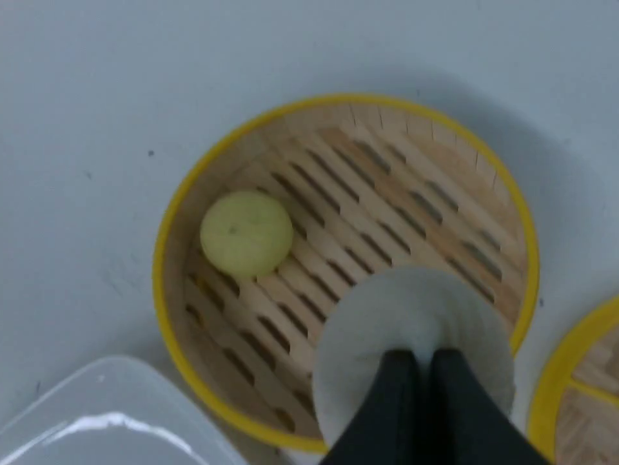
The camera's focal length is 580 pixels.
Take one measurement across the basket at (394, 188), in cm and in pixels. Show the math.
Real size ≈ 22.0 cm
Edges: (168, 348), (507, 171)
Apparent size = sqrt((507 - 168)^2 + (348 - 171)^2) = 382 px
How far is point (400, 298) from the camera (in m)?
0.124
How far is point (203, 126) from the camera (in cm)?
44.3
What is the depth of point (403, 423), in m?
0.087
